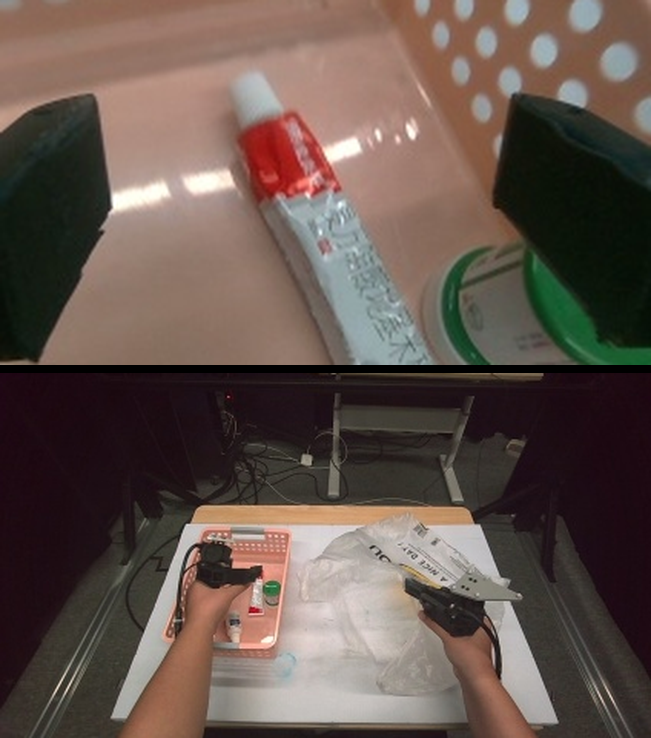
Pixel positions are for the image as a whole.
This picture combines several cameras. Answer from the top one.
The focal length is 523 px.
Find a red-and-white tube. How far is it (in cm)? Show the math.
Position in the image: (332, 267)
Endpoints: (303, 291), (375, 253)
Size in pixels = sqrt((375 - 303)**2 + (291 - 253)**2) = 81 px
True size ~ 2.3 cm
Depth = focal length * true size / size in pixels = 523 * 2.3 / 81 = 14.9 cm
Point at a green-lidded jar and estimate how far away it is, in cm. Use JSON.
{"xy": [491, 334], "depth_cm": 13.1}
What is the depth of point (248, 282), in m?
0.156
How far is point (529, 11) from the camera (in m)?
0.145
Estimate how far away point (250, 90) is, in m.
0.163
